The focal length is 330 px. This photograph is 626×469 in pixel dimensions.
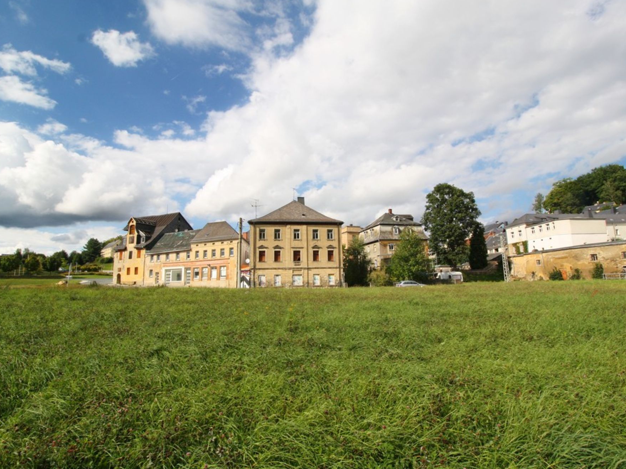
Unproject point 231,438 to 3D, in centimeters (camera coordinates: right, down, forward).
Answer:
(-87, 219, 353)

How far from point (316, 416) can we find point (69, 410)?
3.10m

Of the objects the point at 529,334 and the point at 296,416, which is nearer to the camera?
the point at 296,416

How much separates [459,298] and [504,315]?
664 cm

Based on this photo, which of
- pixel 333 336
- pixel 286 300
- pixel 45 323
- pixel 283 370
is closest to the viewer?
pixel 283 370

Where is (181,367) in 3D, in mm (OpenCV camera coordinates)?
(-2236, 2283, 5598)

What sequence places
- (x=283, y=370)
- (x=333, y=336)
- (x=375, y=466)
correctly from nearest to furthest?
1. (x=375, y=466)
2. (x=283, y=370)
3. (x=333, y=336)

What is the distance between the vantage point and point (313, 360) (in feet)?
20.0

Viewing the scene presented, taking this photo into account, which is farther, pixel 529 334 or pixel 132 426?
pixel 529 334

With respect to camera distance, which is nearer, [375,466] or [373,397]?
[375,466]

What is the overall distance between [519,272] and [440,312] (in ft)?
163

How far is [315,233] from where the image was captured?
4285cm

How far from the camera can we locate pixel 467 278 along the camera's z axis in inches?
2084

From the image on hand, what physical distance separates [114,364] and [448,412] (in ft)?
17.9

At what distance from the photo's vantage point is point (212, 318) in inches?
420

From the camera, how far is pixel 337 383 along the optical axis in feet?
16.1

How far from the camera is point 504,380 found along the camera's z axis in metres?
5.14

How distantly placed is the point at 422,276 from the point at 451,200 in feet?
44.9

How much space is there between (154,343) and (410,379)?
532cm

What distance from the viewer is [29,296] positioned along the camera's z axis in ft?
57.9

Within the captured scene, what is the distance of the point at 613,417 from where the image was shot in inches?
162

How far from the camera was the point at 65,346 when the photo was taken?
6.84 m

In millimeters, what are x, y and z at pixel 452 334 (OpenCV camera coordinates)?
(3500, 2531, 8368)
